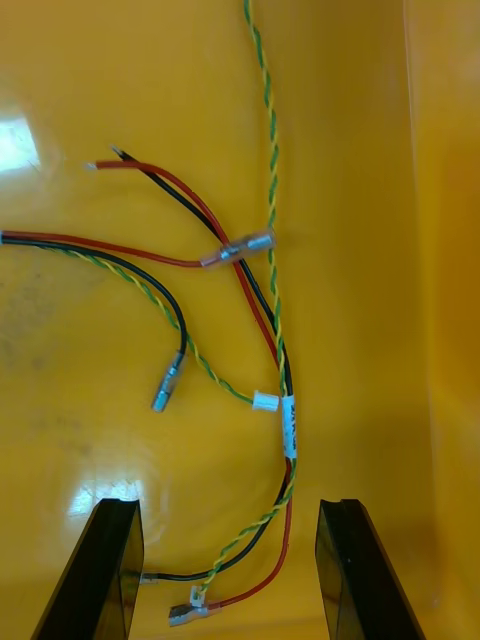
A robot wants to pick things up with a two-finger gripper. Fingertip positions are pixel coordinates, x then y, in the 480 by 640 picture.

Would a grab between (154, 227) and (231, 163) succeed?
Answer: Yes

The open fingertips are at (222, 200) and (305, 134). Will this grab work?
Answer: No

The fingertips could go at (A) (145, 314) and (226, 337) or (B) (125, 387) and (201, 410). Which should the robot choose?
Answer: B

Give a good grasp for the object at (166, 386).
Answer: [[98, 355], [233, 417]]

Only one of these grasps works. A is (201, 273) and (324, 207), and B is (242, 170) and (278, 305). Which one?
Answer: B

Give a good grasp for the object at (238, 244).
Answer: [[229, 207], [253, 284]]

